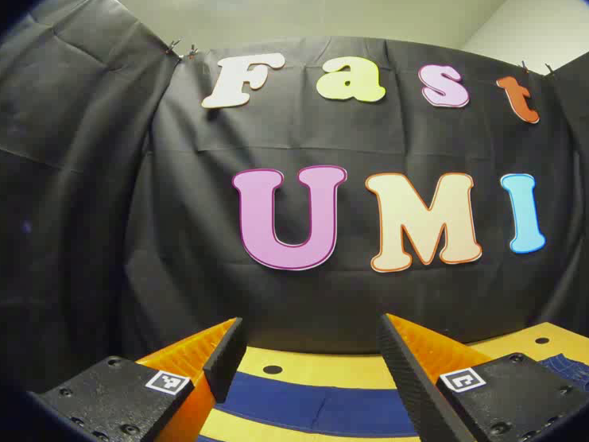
Operator: Verify: the surface at (184, 127) has smaller depth from the camera than the surface at (330, 269).
Robot: no
Operator: The yellow wooden table @ (312, 370) is how far from the camera?
Robot: approximately 32.5 centimetres
Operator: What distance separates the surface at (366, 224) from the camera?
Robot: approximately 34.7 centimetres
Operator: Estimate the camera's range to the surface at (159, 239).
Robot: approximately 41.7 centimetres
Operator: i need the depth for the surface at (491, 172)
Robot: approximately 32.4 centimetres
Operator: i need the depth for the surface at (156, 323)
Robot: approximately 42.3 centimetres
Operator: From the viewpoint of this shot, is the surface at (262, 236) under 80 centimetres away?
Robot: yes
